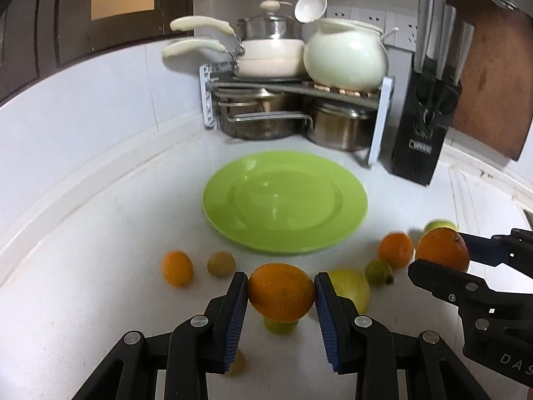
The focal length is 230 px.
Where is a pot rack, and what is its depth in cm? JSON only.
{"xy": [215, 75], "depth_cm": 44.0}
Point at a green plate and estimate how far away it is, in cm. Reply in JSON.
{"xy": [280, 203], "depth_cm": 30.7}
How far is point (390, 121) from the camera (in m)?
0.490
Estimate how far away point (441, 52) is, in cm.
20.0
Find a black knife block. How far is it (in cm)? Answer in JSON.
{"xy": [432, 99], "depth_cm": 26.0}
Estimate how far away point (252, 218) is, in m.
0.283
